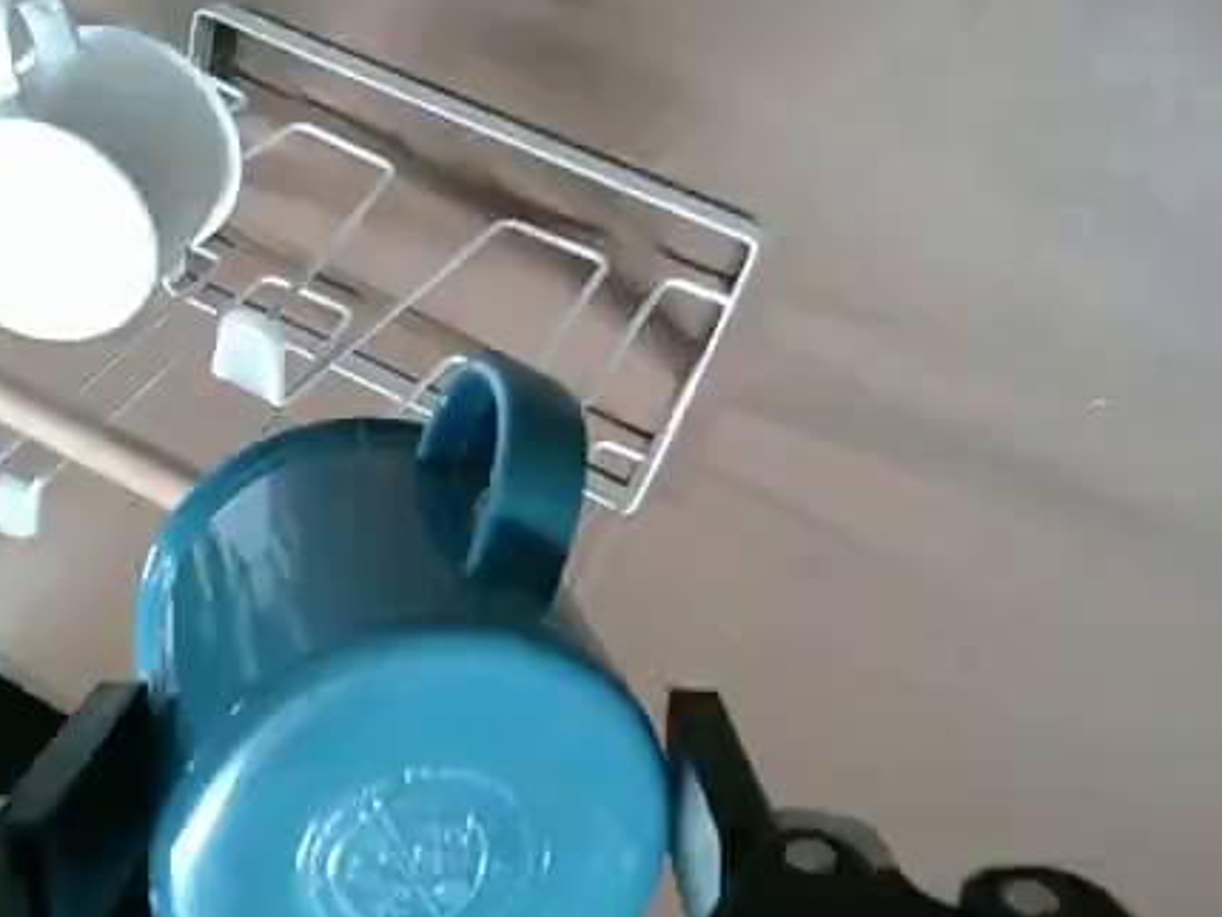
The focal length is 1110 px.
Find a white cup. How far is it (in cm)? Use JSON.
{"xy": [72, 195], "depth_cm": 28.3}
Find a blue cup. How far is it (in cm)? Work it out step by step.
Location: (414, 821)
Opposite edges: (169, 714), (621, 687)
Span in pixels = sqrt((621 - 169)^2 + (714 - 687)^2) = 453 px
True span: about 5.3 cm
Depth = focal length * true span / span in pixels = 1110 * 5.3 / 453 = 13.0 cm
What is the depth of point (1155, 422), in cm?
36.4
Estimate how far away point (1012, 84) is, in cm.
33.3
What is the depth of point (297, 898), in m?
0.123
